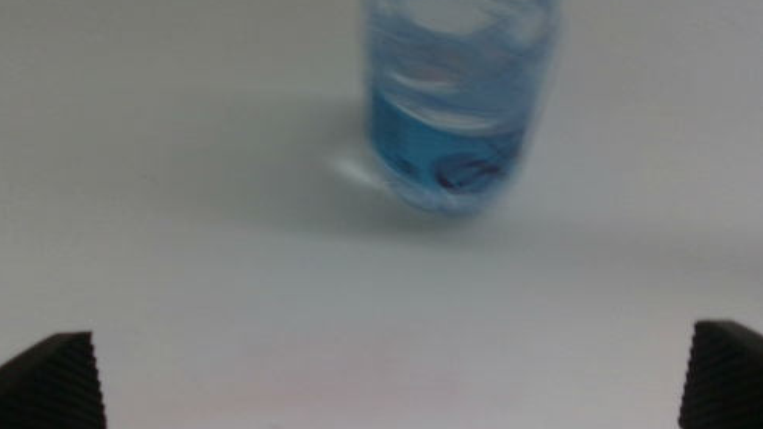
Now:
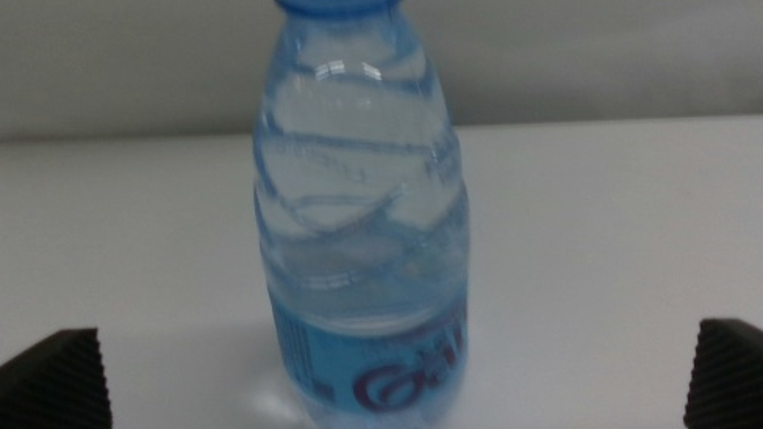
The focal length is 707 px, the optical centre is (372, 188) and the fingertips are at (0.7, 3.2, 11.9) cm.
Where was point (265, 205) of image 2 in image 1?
[383, 4]
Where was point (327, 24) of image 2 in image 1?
out of view
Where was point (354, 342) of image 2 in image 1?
[441, 134]
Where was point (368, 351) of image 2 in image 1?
[451, 143]
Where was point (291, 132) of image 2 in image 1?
out of view
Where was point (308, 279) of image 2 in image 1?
[412, 78]
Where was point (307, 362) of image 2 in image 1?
[395, 142]
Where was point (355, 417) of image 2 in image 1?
[430, 191]
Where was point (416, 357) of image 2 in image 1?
[493, 154]
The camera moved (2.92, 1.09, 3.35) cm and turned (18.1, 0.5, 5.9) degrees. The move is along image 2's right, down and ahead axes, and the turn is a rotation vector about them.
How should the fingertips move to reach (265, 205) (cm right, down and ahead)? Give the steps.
Match in image 1: (383, 4)
Lens distortion: small
Without the rotation = (383, 4) rotated by (-18.1, -0.5, -5.9) degrees = (370, 231)
Parallax in x = 370 - 265 = 105 px
Pixels from centre = 370 - 372 = -2 px
Depth = (focal length · move right - pixels from centre · move ahead) / parallax = (707 · 2.92 - (-2) · 3.35) / 105 = (2064.44 - (-6.7)) / 105 = 2071.14 / 105 = 19.7 cm
Right of the camera = (x - centre x) · depth / focal length = (265 - 372) · 19.7 / 707 = -3.0 cm
Down from the camera = (y - centre y) · depth / focal length = (205 - 188) · 19.7 / 707 = 0.5 cm
Offset = (right, down, depth) - fingertips = (-3.0, 0.5, 19.7) - (0.7, 3.2, 11.9) = (-3.7, -2.7, 7.8) cm
Would the fingertips close on that exact spot? no
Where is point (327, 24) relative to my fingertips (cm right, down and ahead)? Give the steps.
Match in image 1: out of view, so can't triangulate
Depth ≈ 15.9 cm
Right of the camera = (x - centre x) · depth / focal length = (327 - 372) · 15.9 / 707 = -1.0 cm
Down from the camera = (y - centre y) · depth / focal length = (24 - 188) · 15.9 / 707 = -3.7 cm
Offset = (right, down, depth) - fingertips = (-1.0, -3.7, 15.9) - (0.7, 3.2, 11.9) = (-1.7, -6.9, 4.0) cm
Would the fingertips close on that exact spot? no
